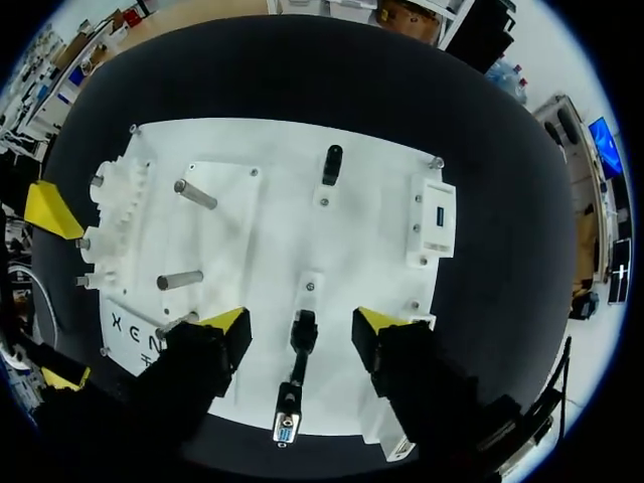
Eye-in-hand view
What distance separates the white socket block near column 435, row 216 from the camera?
Estimated at 0.119 m.
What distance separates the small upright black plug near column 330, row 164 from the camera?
Estimated at 0.104 m.
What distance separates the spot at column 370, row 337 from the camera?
Estimated at 0.076 m.
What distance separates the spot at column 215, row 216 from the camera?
Estimated at 0.135 m.
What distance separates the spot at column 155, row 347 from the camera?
Estimated at 0.125 m.
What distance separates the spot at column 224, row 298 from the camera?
Estimated at 0.130 m.
